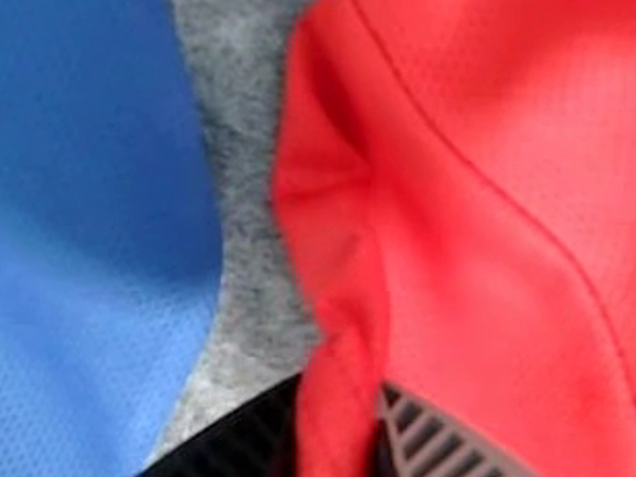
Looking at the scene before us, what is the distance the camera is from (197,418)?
13.9cm

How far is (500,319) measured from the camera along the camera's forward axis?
131 mm

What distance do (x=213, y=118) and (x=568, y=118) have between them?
0.047 metres

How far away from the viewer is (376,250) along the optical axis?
0.416ft

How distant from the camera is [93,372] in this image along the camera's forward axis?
0.440 ft

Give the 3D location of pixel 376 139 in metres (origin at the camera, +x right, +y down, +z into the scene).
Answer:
(0.008, -0.013, 0.124)

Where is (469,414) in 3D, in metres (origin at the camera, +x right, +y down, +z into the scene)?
(0.022, 0.026, 0.135)

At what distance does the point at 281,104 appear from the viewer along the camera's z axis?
0.415ft

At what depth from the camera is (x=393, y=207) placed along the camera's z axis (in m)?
0.127

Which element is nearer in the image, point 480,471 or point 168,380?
point 480,471

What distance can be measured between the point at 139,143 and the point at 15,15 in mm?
21

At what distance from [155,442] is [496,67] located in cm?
7.3

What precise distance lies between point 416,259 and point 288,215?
0.061ft

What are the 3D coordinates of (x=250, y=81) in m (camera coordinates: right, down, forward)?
(-0.009, -0.021, 0.125)

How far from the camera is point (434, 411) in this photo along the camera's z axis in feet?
0.378

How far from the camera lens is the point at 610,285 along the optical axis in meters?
0.129

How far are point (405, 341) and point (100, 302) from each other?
1.69 inches

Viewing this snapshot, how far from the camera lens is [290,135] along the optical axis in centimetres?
12.7

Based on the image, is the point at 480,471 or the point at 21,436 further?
the point at 21,436

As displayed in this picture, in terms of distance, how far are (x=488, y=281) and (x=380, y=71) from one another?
0.107 ft
